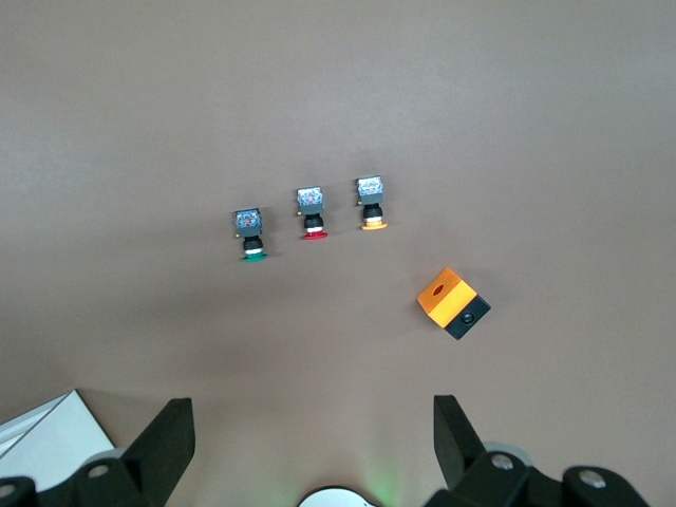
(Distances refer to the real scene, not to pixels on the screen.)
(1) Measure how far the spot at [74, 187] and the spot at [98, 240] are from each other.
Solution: around 84 mm
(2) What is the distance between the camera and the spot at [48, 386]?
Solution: around 676 mm
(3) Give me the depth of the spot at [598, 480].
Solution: around 93 mm
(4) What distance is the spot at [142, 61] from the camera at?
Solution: around 568 mm
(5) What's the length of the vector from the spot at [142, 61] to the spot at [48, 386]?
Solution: around 544 mm
